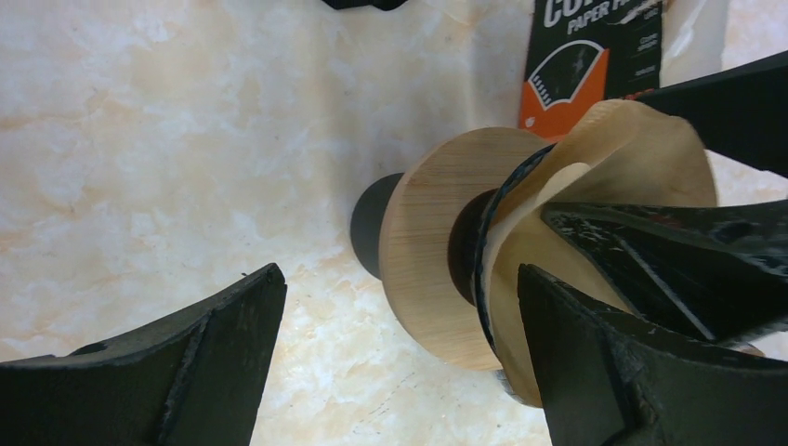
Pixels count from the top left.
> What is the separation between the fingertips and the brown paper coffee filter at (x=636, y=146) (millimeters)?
100
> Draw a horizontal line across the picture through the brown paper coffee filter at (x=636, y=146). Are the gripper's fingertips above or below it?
below
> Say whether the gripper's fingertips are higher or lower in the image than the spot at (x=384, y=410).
higher
